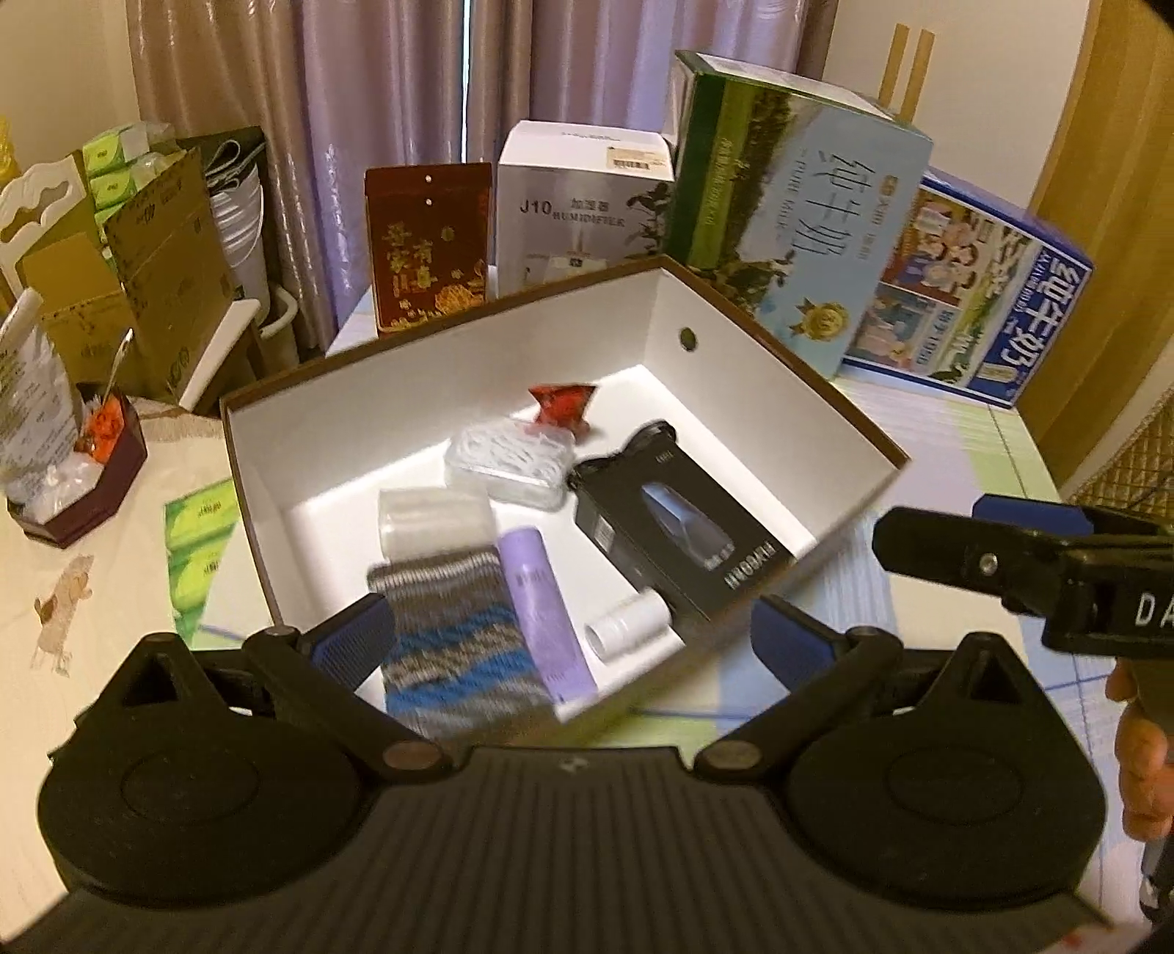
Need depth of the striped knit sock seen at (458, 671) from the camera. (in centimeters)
The camera is 28.3cm from the striped knit sock seen at (458, 671).
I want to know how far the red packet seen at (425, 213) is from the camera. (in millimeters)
Looks like 404mm.
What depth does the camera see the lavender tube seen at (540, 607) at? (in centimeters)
31.8cm, roughly.
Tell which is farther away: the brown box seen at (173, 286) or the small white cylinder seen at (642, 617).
I'd go with the brown box.
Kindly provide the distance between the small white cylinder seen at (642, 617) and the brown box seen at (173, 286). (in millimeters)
roughly 1049mm
